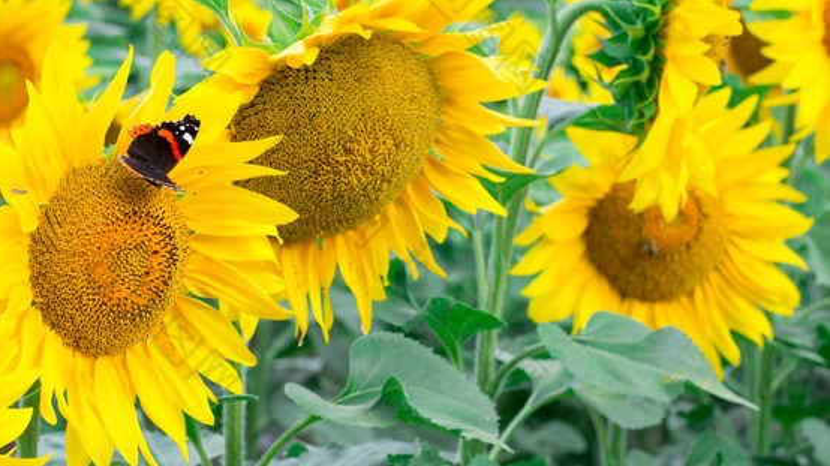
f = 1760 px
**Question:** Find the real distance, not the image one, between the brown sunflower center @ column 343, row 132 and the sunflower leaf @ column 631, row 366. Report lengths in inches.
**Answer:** 10.9

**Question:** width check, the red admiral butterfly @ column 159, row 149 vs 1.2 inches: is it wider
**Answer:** yes

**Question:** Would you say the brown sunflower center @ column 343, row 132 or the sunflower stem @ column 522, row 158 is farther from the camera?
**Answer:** sunflower stem

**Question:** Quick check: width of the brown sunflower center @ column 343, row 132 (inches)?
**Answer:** 5.3

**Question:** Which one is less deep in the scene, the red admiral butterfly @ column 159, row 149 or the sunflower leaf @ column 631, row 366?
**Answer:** red admiral butterfly

